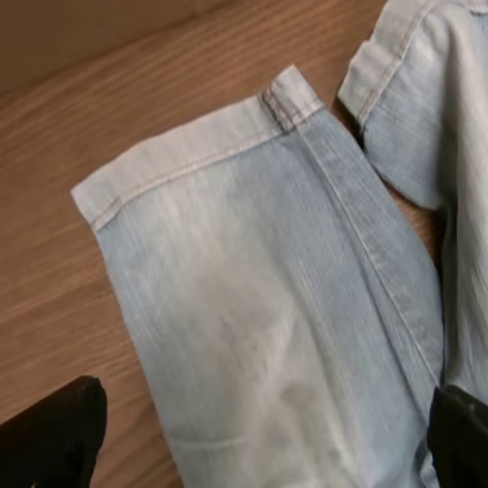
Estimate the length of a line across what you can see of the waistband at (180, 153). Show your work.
Actual size ≈ 19.0 cm
Endpoints: (79, 206), (309, 87)
Size in the image = √((309 - 79)² + (206 - 87)²) = 259 px
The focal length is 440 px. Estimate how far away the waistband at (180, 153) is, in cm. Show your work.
Distance = focal length × actual size / size in the image = 440 × 19.0 / 259 = 32.3 cm
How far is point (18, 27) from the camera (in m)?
0.273
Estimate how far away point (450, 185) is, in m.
0.310
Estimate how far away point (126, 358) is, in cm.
30.8
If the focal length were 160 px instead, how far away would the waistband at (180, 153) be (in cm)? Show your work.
Distance = focal length × actual size / size in the image = 160 × 19.0 / 259 = 11.7 cm
